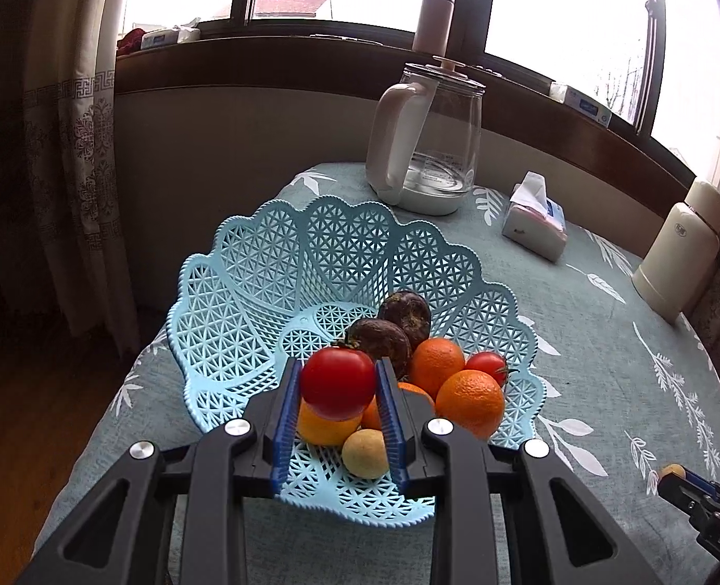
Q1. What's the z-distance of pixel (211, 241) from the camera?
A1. Roughly 0.76 meters

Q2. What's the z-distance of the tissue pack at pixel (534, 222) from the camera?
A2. Roughly 0.37 meters

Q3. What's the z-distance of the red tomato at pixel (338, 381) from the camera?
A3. Roughly 0.11 meters

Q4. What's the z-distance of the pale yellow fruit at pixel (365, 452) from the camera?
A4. Roughly 0.13 meters

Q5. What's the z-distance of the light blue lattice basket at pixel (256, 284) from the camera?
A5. Roughly 0.20 meters

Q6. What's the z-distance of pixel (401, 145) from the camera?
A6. Roughly 0.35 meters

